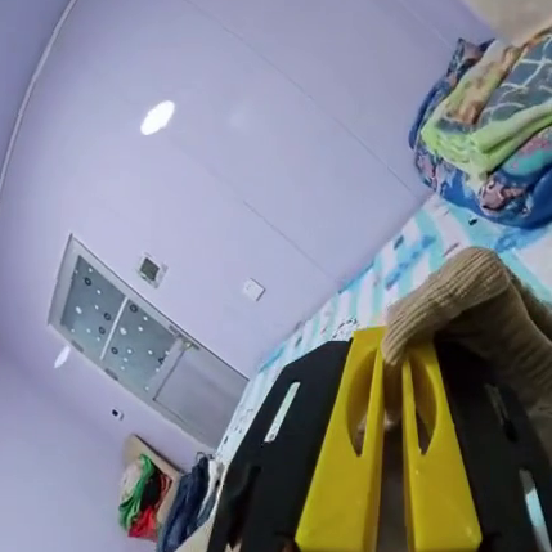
Based on this photo, what's the distance between the surface at 116,505 and the surface at 155,452, in cm?
60 cm.
Which is closer: the surface at 116,505, the surface at 243,166?
The surface at 243,166.
How far is the surface at 229,64 away from the surface at 243,166, in cm?
47 cm.
closer to camera: the surface at 229,64 or the surface at 155,452?
The surface at 229,64.
Which of these is closer to the viewer: the surface at 125,269 or the surface at 107,413?
The surface at 125,269.
depth from camera for the surface at 183,407
(Unit: cm)
255 cm.
Using depth, how far is the surface at 183,407 from the surface at 107,413, in cm?
88 cm.
